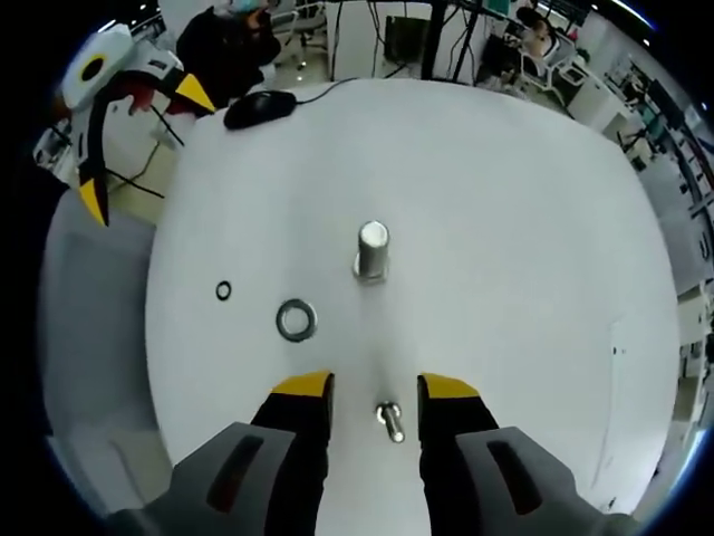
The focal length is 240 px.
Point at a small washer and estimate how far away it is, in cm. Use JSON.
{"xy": [293, 304], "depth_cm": 18.6}
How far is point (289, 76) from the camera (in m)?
1.44
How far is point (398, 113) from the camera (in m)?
0.26
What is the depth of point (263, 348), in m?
0.17
